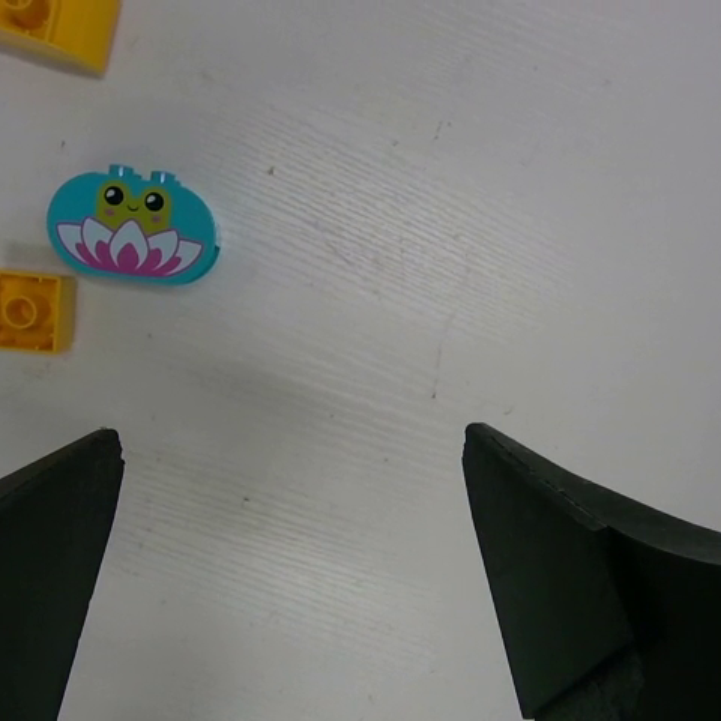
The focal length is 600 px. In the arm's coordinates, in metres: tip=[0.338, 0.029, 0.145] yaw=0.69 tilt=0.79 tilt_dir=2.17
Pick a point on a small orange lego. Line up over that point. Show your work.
Small orange lego: at (27, 308)
Going straight down, the gripper lands at: (277, 384)
Offset right in the image ≈ -0.101 m
Offset up in the image ≈ 0.035 m
Image right, in the arm's axes = (cos(yaw), sin(yaw)) = (cos(0.69), sin(0.69)) = (0.771, 0.637)
Image up, in the arm's axes = (-sin(yaw), cos(yaw)) = (-0.637, 0.771)
Move = offset right · image right + offset up · image up = -0.101 · (0.771, 0.637) + 0.035 · (-0.637, 0.771) = (-0.100, -0.037) m
New position = tip + move = (0.338, 0.029) + (-0.100, -0.037) = (0.238, -0.008) m
Distance to move = √((-0.100)² + (-0.037)²) = 0.107 m
Lined up already (within 0.02 m)? 0.107 ≥ 0.02, so no
